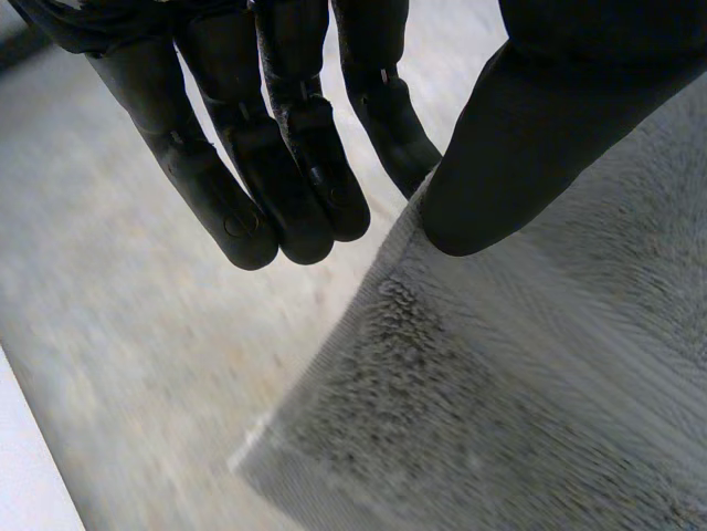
Prompt: depth from camera for pixel <105, 162>
Response: Depth: 61.1cm.

Prompt: Please give distance of pixel <151, 362> from pixel <96, 247>.
Response: Close to 18.0cm.

Prompt: the depth at pixel <96, 247>?
Response: The camera is 56.8cm from pixel <96, 247>.

Prompt: From where this photo was taken, how far away is pixel <112, 195>?
Response: Close to 59.2cm.

Prompt: Depth to pixel <151, 362>, please.
Response: Looks like 51.1cm.

Prompt: Tell me the distance from the viewpoint to pixel <209, 356>.
Response: 50.9cm, roughly.

Prompt: What's the z-distance of pixel <135, 332> from the camera?
Response: Somewhere near 52.5cm.

